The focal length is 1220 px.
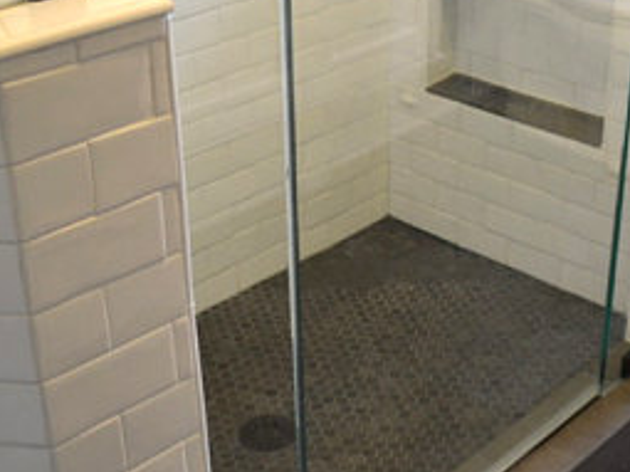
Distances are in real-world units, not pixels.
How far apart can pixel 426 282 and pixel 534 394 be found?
0.33 m

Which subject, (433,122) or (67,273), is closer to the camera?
(67,273)

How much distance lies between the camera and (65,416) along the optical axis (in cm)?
124

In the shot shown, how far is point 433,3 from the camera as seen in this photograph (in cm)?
188

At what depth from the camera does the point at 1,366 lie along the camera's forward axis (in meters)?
1.21

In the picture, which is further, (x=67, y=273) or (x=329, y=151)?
(x=329, y=151)

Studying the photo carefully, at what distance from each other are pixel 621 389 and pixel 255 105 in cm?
92

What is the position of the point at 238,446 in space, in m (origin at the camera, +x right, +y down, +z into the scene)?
(-0.11, 0.30, 1.80)

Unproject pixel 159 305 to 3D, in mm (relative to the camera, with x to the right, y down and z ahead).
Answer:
(-158, 71, 1277)

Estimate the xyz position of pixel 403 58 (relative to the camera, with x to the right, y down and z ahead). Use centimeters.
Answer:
(13, -27, 184)

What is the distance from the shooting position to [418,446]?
76.0 inches

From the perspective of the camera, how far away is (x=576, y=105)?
2.01 meters

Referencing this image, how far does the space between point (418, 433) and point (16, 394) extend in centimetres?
86

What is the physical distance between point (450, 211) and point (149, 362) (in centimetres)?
78

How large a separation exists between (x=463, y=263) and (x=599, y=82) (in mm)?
383

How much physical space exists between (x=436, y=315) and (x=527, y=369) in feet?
0.84

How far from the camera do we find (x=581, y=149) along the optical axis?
204 cm

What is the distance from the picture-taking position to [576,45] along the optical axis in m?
1.97

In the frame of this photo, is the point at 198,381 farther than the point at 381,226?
No

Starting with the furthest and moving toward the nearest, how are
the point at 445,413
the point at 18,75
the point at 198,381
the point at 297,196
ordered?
1. the point at 445,413
2. the point at 297,196
3. the point at 198,381
4. the point at 18,75

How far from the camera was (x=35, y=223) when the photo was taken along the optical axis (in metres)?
1.15

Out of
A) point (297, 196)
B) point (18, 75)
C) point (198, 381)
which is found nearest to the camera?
point (18, 75)

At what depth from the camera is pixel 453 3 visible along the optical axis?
6.19ft
